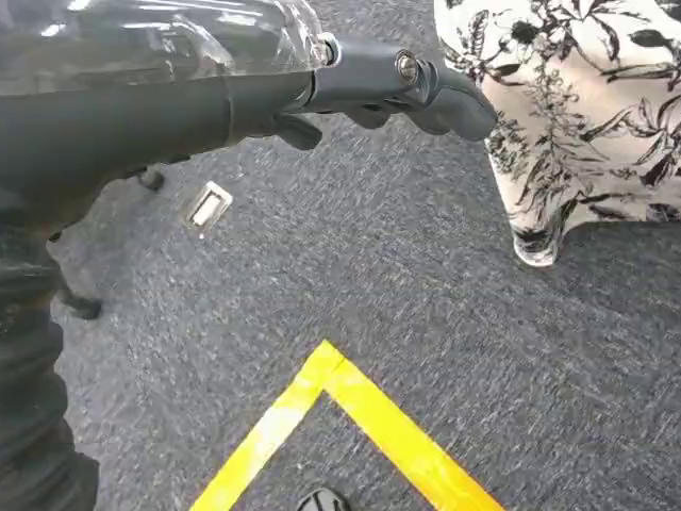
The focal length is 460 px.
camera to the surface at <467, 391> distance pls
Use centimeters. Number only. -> 45.0
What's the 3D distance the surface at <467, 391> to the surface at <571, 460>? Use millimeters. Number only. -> 108
